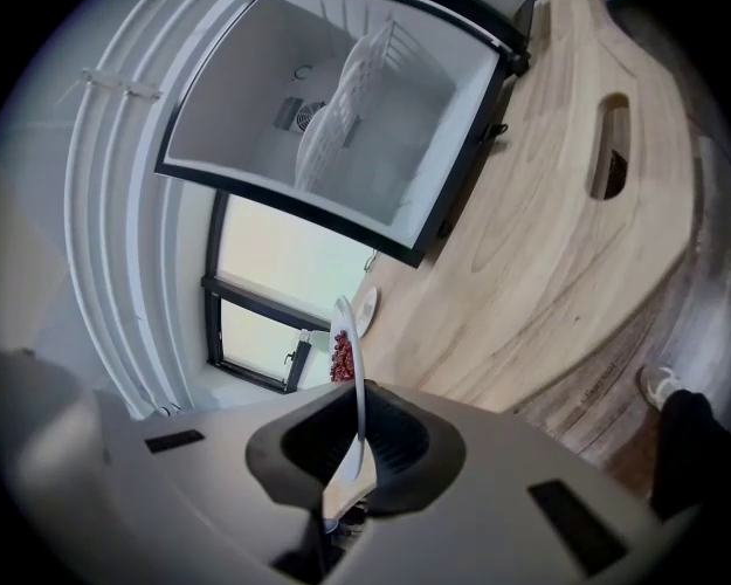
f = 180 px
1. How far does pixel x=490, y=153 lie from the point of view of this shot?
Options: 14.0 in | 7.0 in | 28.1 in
7.0 in
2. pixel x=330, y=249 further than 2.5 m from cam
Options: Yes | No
No
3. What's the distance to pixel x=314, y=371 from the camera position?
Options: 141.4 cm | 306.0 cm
141.4 cm
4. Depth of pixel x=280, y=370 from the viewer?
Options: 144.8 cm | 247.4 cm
144.8 cm
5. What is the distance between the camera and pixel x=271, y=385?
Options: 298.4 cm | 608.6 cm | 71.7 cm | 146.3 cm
146.3 cm
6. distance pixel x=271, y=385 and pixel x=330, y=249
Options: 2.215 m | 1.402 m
1.402 m
